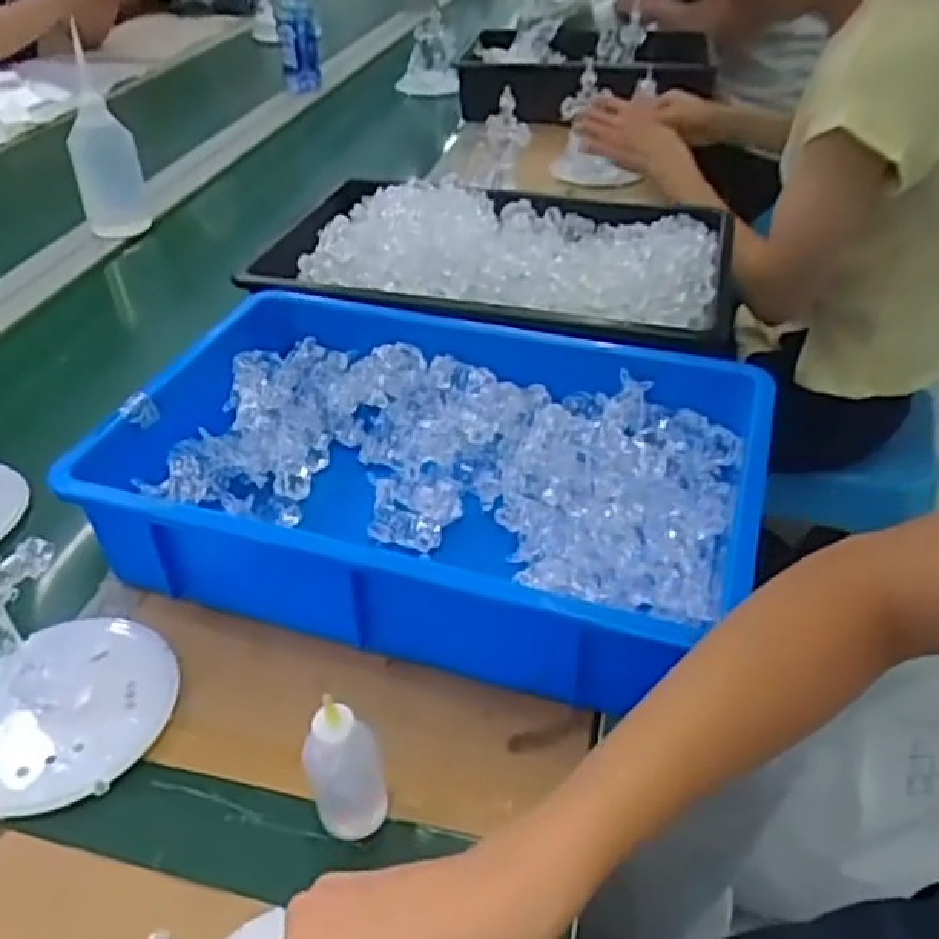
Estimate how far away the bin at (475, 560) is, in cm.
59.2
